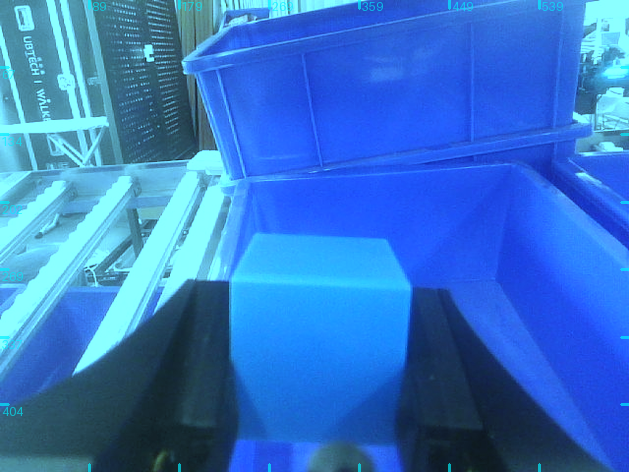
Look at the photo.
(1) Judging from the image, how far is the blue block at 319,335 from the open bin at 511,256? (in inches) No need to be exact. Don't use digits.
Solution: twenty-two inches
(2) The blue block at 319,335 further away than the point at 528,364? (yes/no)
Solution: no
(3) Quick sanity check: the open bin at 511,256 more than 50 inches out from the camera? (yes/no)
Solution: no
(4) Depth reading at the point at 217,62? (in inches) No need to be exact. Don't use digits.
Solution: twenty-one inches
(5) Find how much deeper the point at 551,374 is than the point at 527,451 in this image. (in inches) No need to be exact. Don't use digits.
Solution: seventeen inches
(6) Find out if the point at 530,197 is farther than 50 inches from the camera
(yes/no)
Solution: no
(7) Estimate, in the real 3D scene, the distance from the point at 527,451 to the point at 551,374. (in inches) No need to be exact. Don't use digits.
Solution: twenty inches
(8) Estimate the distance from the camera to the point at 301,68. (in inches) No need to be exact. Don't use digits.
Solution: twenty-two inches
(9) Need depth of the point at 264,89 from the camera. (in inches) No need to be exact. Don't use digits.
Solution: twenty-two inches
